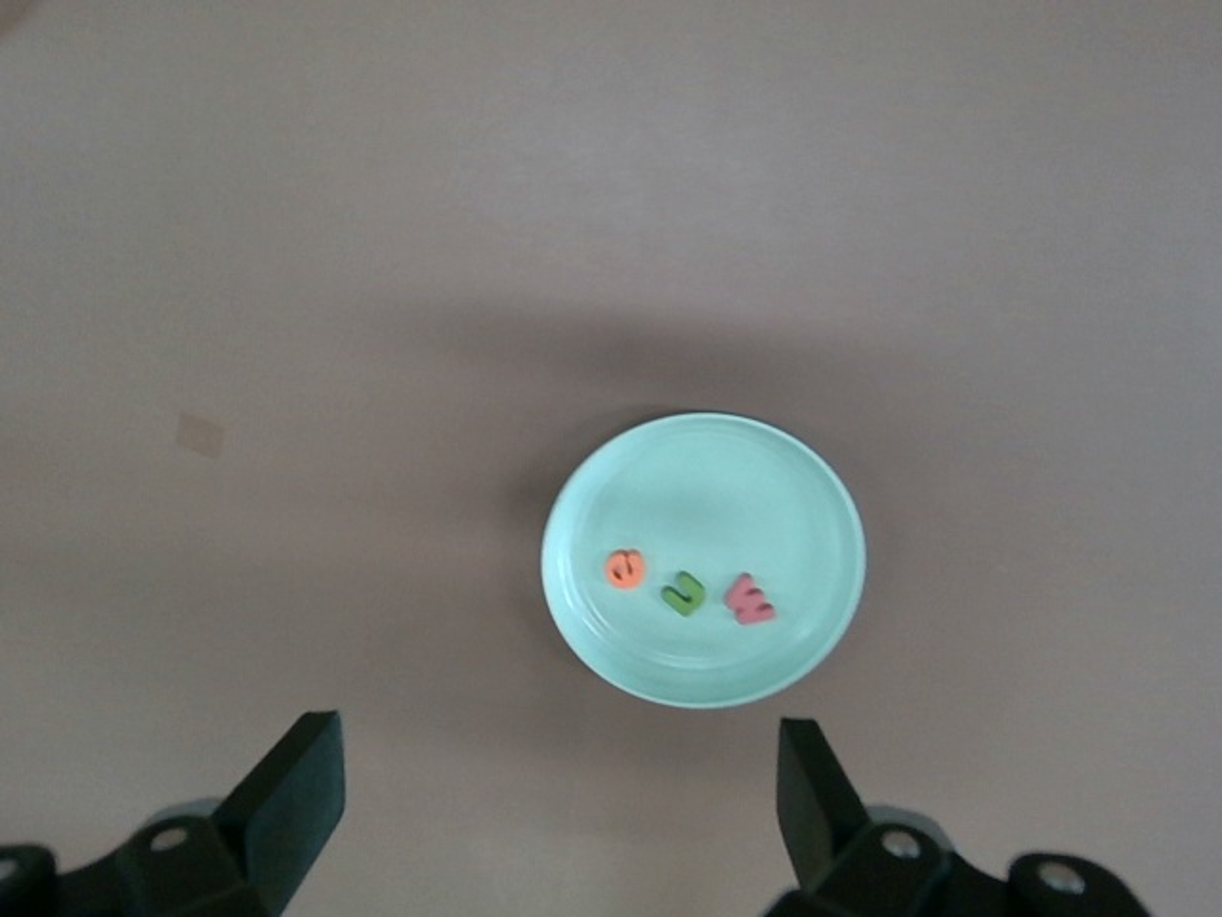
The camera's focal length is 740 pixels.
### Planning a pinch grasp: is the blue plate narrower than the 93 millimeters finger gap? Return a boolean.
false

